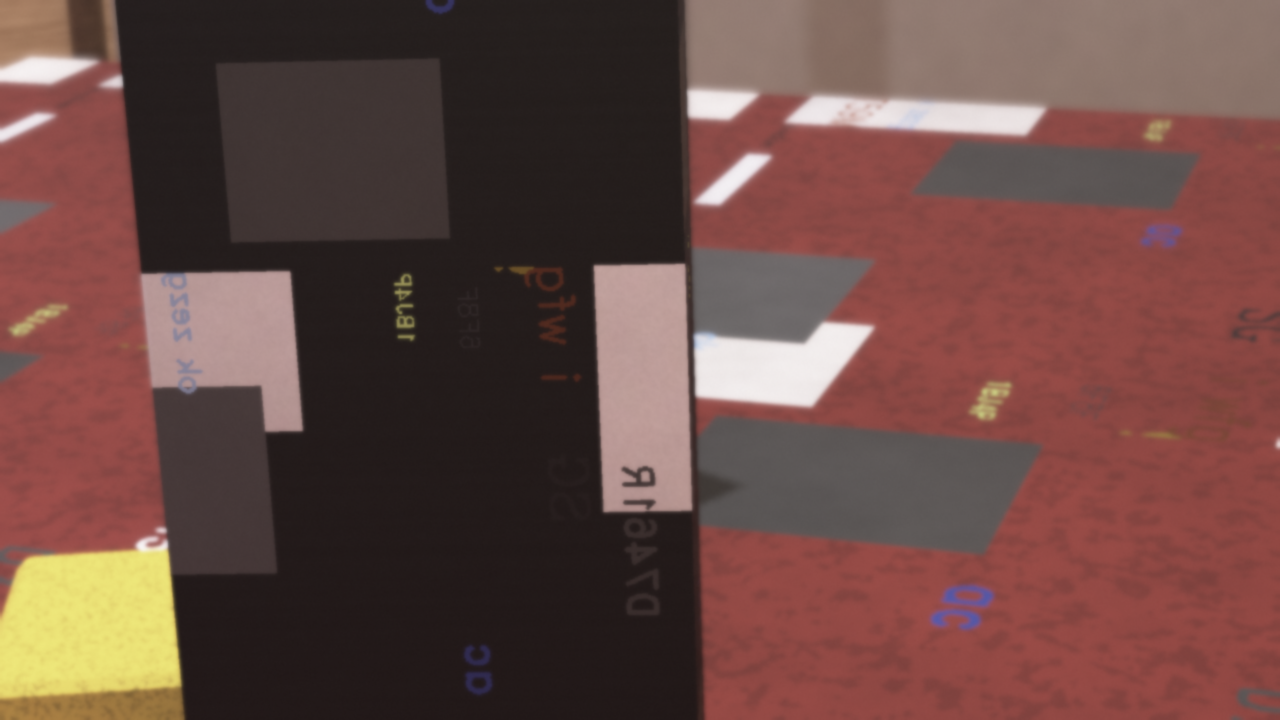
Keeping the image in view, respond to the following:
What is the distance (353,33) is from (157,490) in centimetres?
30.5

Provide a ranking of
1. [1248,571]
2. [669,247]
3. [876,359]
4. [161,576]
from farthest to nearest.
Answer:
[876,359]
[1248,571]
[161,576]
[669,247]

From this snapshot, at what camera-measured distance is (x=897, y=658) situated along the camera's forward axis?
58.3 centimetres

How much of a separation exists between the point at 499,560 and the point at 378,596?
0.069 feet

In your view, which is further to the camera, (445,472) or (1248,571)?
(1248,571)

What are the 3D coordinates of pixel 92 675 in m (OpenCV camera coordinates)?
(-0.104, 0.060, 0.514)

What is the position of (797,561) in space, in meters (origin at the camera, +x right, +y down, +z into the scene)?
(0.037, 0.047, 0.634)

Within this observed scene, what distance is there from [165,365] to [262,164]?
37 millimetres

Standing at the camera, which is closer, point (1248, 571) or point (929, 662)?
point (929, 662)

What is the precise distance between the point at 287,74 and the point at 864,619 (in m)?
0.242

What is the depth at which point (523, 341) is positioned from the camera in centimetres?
42.2

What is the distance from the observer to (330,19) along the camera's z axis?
0.406 metres

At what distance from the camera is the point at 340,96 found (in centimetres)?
41.0

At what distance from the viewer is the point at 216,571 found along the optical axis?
43.7cm

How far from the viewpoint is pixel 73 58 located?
214.0 centimetres

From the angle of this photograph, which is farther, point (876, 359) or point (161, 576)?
point (876, 359)

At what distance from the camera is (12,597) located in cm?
55.1

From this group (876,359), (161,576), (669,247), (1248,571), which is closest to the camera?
(669,247)

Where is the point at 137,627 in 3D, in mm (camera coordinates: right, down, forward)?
(-100, 53, 534)

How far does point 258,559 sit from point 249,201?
2.37 inches

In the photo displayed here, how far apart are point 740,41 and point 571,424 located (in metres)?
3.769

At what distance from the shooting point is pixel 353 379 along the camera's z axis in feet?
1.395

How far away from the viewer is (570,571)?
0.435 metres
